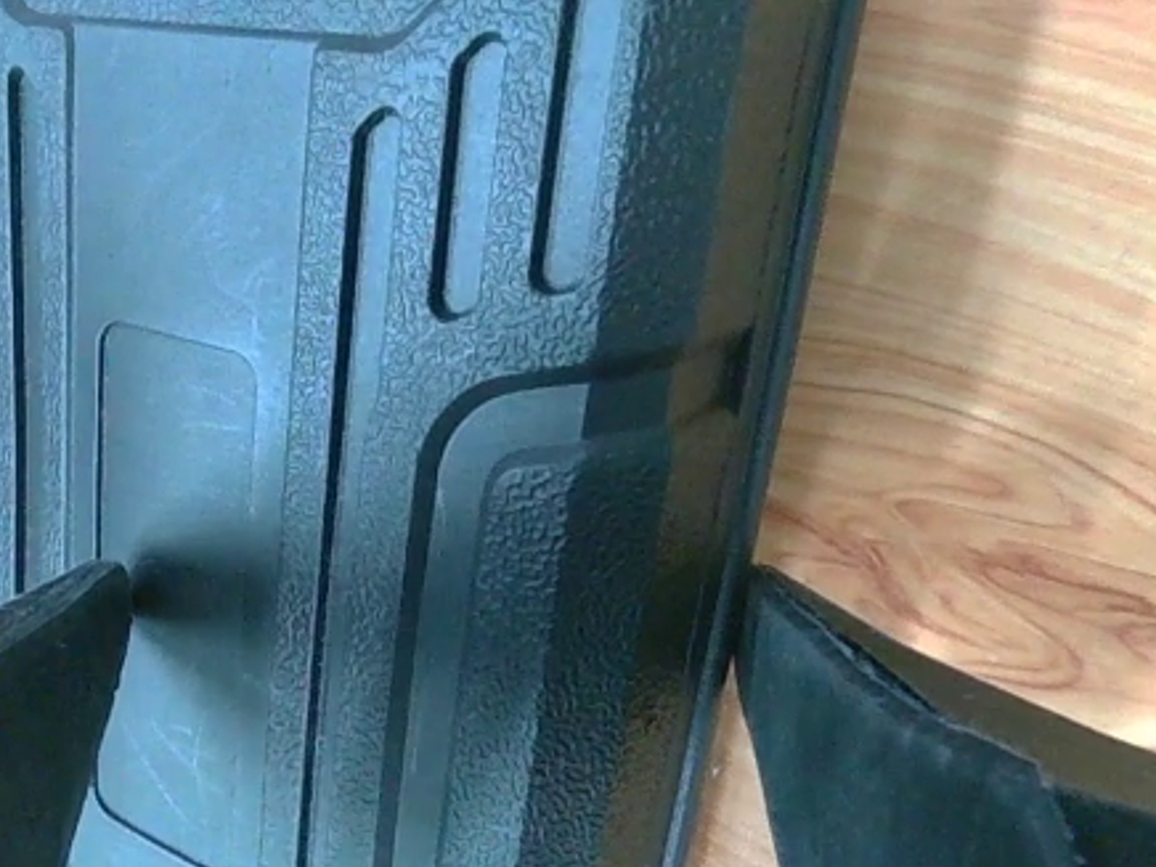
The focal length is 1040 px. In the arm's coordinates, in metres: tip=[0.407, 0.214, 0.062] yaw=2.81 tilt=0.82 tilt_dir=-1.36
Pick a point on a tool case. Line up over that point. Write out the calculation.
Tool case: at (353, 181)
Going straight down, the gripper lands at: (428, 589)
Gap right in the image ~ 0.004 m
Gap up in the image ~ 0.055 m
Image right, in the arm's axes = (cos(yaw), sin(yaw)) = (cos(2.81), sin(2.81)) = (-0.946, 0.326)
Image up, in the arm's axes = (-sin(yaw), cos(yaw)) = (-0.326, -0.946)
Move = gap right * image right + gap up * image up = 0.004 * (-0.946, 0.326) + 0.055 * (-0.326, -0.946) = (-0.022, -0.051) m
Target = tip + move = (0.407, 0.214) + (-0.022, -0.051) = (0.385, 0.163) m
Distance to move = sqrt((-0.022)**2 + (-0.051)**2) = 0.056 m
Lined up to begin with (within 0.02 m)? 0.056 >= 0.02, so no
